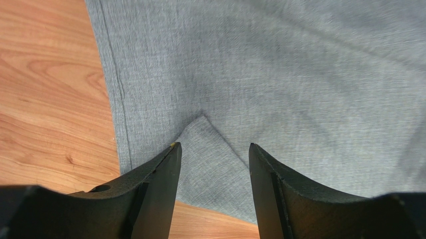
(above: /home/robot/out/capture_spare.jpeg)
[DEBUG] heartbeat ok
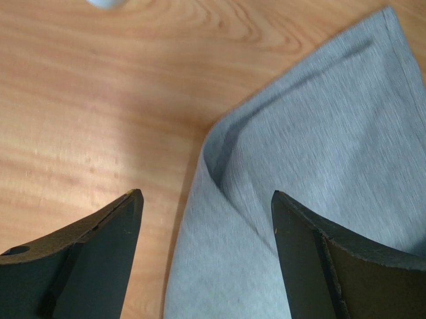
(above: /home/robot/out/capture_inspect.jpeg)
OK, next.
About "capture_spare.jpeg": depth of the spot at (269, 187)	4 inches.
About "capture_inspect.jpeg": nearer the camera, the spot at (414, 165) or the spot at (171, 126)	The spot at (171, 126).
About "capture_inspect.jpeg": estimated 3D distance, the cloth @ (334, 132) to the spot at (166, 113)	5 inches.
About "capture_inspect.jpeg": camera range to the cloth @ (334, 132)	8 inches.
